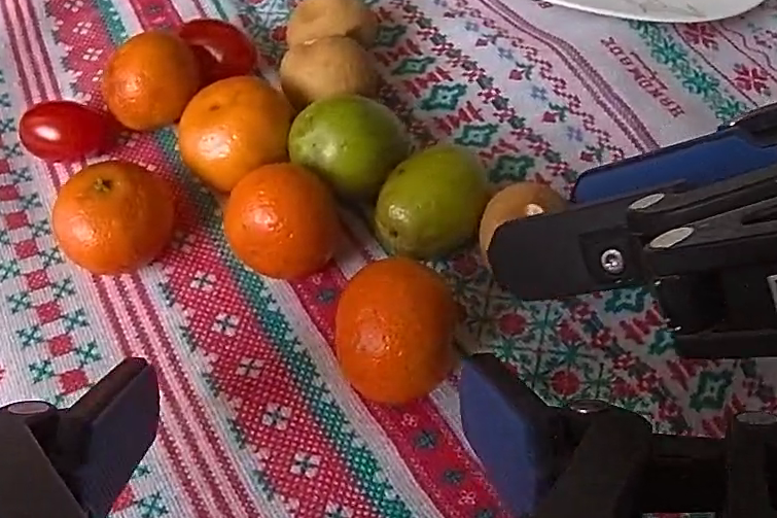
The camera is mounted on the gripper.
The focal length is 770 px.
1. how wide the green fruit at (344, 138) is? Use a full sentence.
In reality, the green fruit at (344, 138) is 2.9 cm wide.
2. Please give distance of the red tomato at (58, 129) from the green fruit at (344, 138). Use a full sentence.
The Euclidean distance from the red tomato at (58, 129) to the green fruit at (344, 138) measures 8.7 cm.
